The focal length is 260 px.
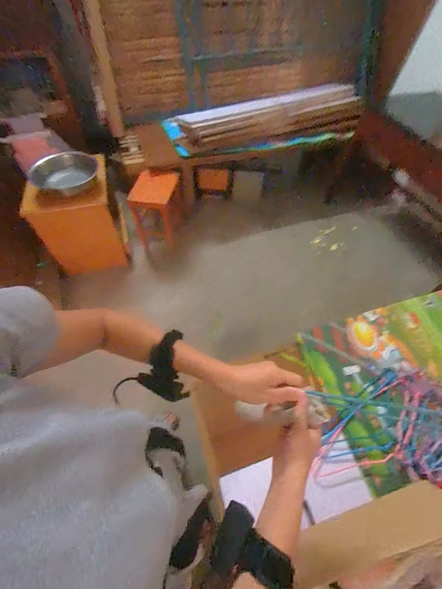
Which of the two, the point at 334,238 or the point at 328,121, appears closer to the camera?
the point at 328,121

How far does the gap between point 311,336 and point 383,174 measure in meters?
1.837

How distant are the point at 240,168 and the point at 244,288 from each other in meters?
0.928

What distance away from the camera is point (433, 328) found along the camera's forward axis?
3.284 feet

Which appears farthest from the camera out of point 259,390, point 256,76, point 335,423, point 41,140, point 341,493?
point 256,76

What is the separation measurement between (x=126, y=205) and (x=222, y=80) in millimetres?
1163

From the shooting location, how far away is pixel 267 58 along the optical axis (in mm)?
1886

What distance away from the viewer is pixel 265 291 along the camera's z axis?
2.208m

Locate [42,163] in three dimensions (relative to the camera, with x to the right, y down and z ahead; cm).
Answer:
(-95.8, -70.5, 141.8)

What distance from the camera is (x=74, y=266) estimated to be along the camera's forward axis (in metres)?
1.887

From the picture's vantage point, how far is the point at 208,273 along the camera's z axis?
2.161 m

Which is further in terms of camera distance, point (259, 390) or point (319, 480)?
point (319, 480)

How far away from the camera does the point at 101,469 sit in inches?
8.83

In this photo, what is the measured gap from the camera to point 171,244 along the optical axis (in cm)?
205.6

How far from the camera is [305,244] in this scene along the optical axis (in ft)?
6.967

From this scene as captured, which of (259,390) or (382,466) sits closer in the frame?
(259,390)

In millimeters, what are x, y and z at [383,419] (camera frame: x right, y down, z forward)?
(498, 383, 810)

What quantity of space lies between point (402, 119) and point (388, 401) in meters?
2.044

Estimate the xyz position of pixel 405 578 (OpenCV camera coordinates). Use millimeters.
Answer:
(345, 529, 492)

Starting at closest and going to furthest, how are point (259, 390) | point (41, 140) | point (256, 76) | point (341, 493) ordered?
1. point (259, 390)
2. point (341, 493)
3. point (41, 140)
4. point (256, 76)

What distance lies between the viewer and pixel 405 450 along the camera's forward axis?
76.0cm

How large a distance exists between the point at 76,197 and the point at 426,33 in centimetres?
233.9

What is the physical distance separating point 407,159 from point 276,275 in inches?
50.33
